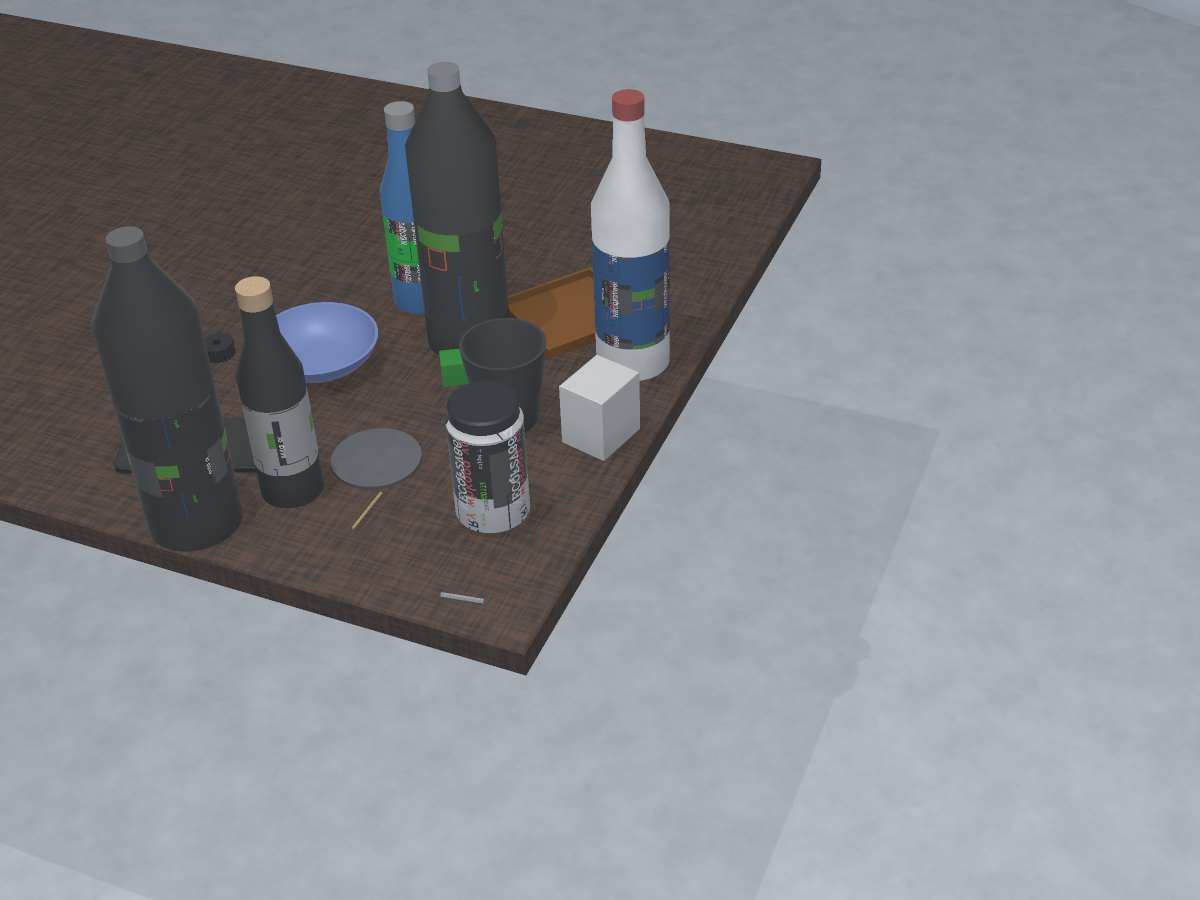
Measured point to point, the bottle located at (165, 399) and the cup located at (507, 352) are 0.37 m apart.
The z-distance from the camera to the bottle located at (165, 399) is 1.39 m.
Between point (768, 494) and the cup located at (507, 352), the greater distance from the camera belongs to point (768, 494).
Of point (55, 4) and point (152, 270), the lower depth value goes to point (152, 270).
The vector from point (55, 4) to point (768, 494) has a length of 2.39 m.
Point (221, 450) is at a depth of 1.46 m.
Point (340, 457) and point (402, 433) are 0.07 m apart.
